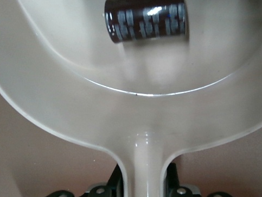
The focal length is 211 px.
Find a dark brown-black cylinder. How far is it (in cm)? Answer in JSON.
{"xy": [147, 16], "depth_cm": 13.8}
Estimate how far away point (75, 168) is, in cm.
23.0
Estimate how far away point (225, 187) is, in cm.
22.5
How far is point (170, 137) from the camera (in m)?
0.140
